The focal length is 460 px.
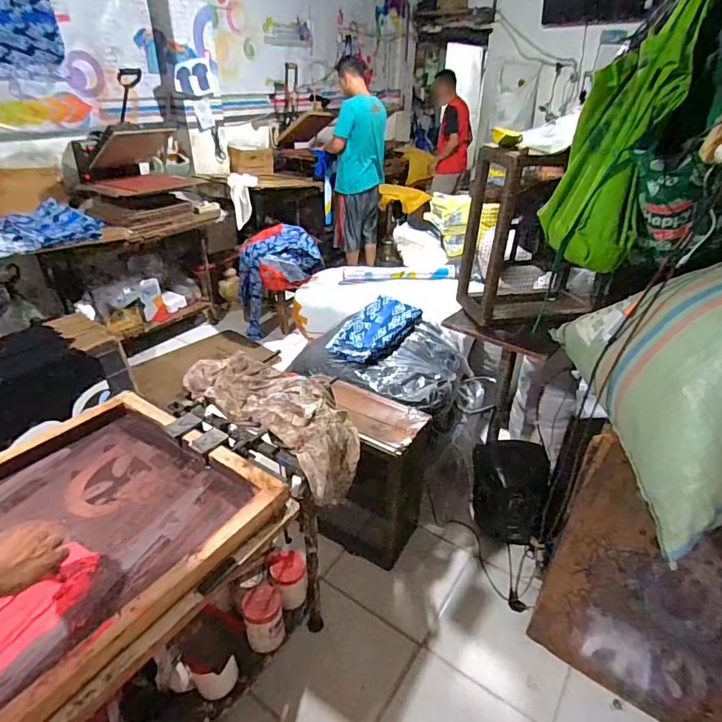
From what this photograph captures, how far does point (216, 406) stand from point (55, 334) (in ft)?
3.73

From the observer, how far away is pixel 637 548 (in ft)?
3.91

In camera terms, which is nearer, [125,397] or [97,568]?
[97,568]

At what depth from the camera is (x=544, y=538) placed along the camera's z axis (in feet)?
5.49

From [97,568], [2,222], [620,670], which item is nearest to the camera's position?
[97,568]

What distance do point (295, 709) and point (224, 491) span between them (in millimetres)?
799

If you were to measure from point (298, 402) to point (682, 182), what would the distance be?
0.98 meters

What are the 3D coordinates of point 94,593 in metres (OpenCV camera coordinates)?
(-0.468, 0.408, 0.814)

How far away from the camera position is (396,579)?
73.77 inches

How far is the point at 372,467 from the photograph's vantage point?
1636 mm

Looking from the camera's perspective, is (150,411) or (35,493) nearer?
(35,493)

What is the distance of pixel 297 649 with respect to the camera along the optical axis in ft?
4.74

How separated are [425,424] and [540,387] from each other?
78.6 centimetres

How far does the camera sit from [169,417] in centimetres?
117.8

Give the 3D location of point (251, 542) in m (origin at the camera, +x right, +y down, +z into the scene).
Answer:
(-0.219, 0.360, 0.923)

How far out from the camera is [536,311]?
5.650ft

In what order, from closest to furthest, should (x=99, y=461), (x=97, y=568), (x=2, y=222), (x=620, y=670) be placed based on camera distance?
(x=97, y=568), (x=99, y=461), (x=620, y=670), (x=2, y=222)

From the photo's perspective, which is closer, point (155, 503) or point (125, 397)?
point (155, 503)

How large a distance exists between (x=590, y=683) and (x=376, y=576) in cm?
71.8

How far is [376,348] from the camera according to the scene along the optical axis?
1811 mm

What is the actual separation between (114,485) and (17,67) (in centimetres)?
216.5

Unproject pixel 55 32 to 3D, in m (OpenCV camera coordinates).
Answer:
(-1.347, -1.446, 2.043)

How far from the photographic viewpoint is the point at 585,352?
3.850ft
